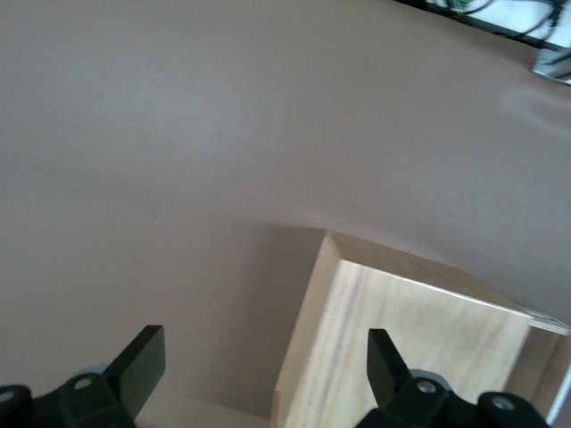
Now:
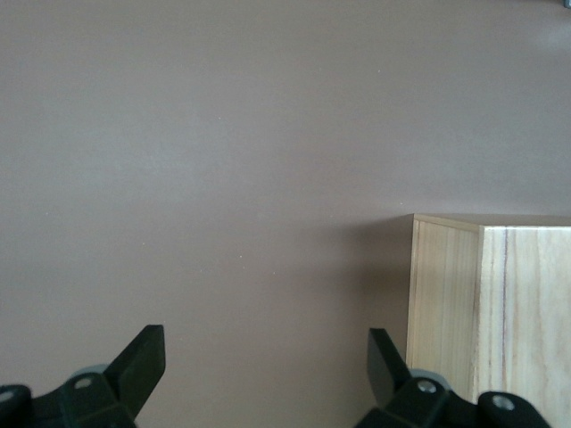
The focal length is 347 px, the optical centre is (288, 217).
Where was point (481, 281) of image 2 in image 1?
[325, 308]
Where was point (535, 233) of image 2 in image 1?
[388, 279]
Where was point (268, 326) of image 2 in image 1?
[167, 294]
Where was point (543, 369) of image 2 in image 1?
[363, 402]
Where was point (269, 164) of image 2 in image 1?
[203, 146]
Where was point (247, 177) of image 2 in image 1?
[180, 153]
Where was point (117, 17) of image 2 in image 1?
out of view
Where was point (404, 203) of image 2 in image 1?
[321, 217]
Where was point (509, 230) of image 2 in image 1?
[364, 270]
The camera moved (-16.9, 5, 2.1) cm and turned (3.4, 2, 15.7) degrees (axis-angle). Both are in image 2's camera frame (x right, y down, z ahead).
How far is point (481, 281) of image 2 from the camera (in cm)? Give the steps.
Match in image 1: (325, 308)
Lens distortion: small
Corrected for the turn = (325, 308) rotated by (-3.4, -2, -15.7) degrees = (340, 318)
Shift in x = 340 − 481 = -141 px
Pixels from centre = 340 − 288 = 52 px
Depth = (focal length × move right − pixels from centre × move ahead) ÷ shift = (347 × (-16.9) − 52 × 2.1) ÷ (-141) = (-5864.3 − 109.2) ÷ (-141) = -5973.5 ÷ (-141) = 42.4 cm
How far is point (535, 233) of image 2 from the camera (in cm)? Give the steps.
Match in image 1: (388, 279)
Lens distortion: small
Corrected for the turn = (388, 279) rotated by (-3.4, -2, -15.7) degrees = (392, 272)
Shift in x = 392 − 535 = -143 px
Pixels from centre = 392 − 288 = 104 px
Depth = (focal length × move right − pixels from centre × move ahead) ÷ shift = (347 × (-16.9) − 104 × 2.1) ÷ (-143) = (-5864.3 − 218.4) ÷ (-143) = -6082.7 ÷ (-143) = 42.5 cm
